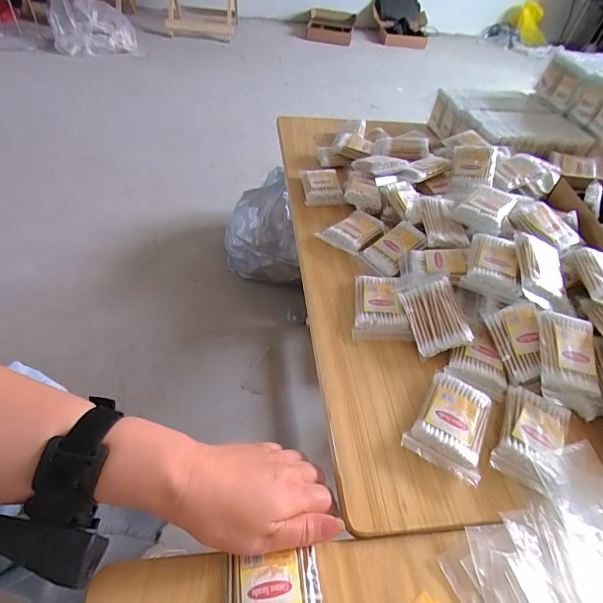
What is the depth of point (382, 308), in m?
0.426
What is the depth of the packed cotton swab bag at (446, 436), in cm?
34.6
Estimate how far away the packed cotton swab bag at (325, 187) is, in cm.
60.1
